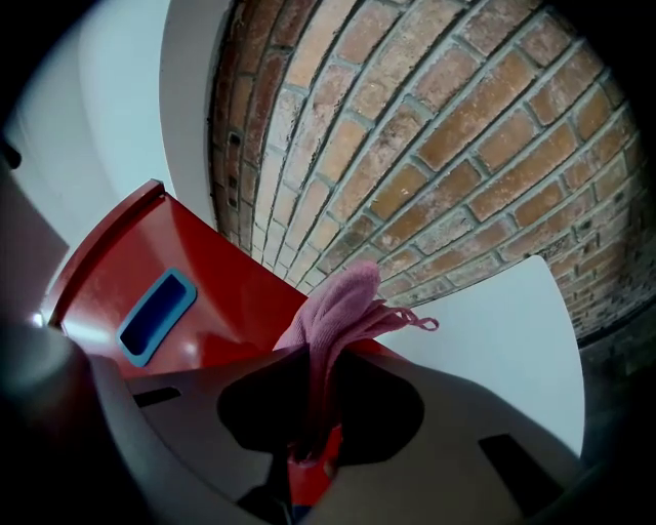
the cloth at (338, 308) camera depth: 9.9 centimeters
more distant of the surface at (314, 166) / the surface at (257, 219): the surface at (257, 219)
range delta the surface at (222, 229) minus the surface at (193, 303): 45.9 centimeters
